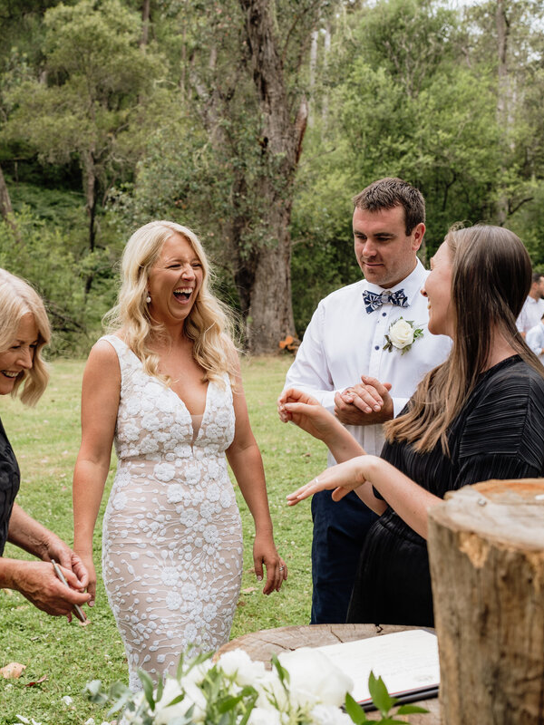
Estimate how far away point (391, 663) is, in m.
1.797
